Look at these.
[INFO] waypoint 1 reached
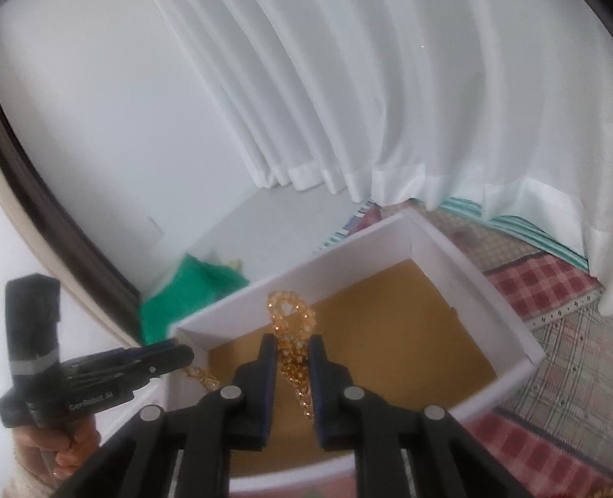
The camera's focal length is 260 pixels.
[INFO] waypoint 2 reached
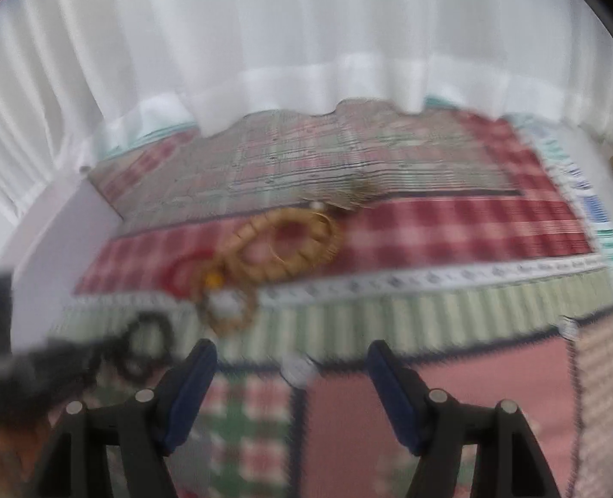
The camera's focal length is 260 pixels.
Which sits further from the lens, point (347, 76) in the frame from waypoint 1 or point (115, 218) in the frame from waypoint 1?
Farther: point (115, 218) in the frame from waypoint 1
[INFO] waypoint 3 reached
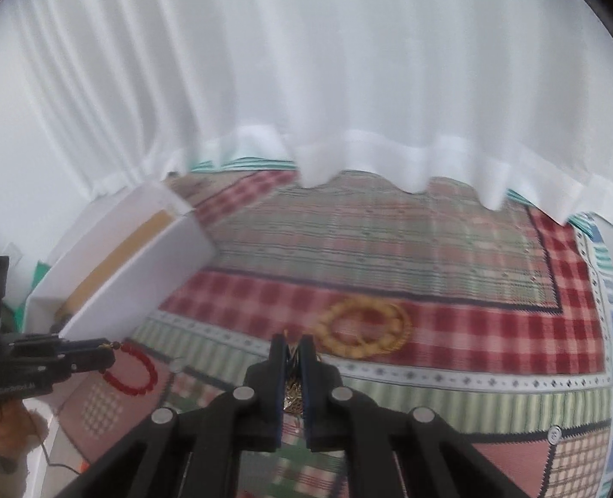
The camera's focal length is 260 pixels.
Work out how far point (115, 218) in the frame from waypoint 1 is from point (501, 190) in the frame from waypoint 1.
I get 1093 mm.
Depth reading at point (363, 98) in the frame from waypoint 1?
489 mm.
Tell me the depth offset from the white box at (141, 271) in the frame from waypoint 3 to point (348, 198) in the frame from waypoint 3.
Roughly 118 mm farther from the camera.
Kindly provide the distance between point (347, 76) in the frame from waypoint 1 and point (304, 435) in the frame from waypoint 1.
Close to 658 mm.
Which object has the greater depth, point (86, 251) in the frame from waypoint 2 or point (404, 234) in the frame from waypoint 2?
It would be point (86, 251) in the frame from waypoint 2.
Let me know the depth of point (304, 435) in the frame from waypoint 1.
It's 290 mm away.
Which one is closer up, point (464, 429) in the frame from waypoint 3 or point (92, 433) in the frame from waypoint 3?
Closer: point (464, 429) in the frame from waypoint 3
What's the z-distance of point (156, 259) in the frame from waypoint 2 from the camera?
265 mm, roughly.
